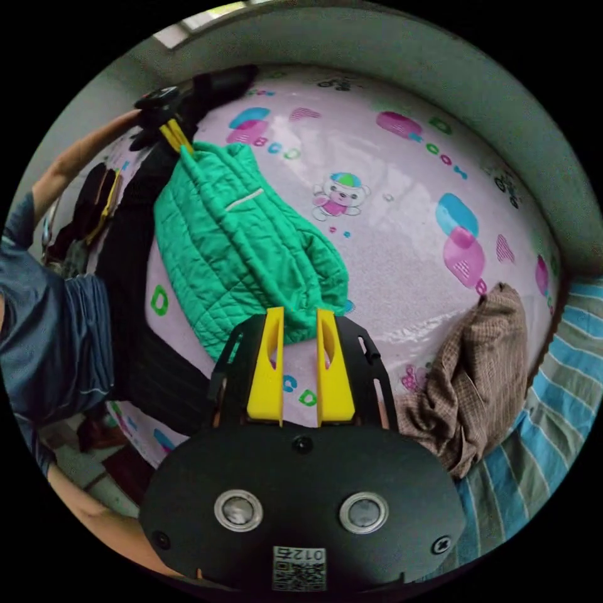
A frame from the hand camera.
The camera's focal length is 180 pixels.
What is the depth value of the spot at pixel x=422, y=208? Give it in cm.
I'd say 25.1 cm.
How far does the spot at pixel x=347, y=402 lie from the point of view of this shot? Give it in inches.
The depth is 2.4 in.
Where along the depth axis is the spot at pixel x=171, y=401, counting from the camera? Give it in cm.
I'd estimate 26.7 cm.
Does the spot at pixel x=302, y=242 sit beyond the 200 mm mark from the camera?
yes
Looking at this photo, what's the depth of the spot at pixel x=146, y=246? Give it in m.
Around 0.332 m.
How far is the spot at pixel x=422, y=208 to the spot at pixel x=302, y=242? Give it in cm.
~24.3 cm
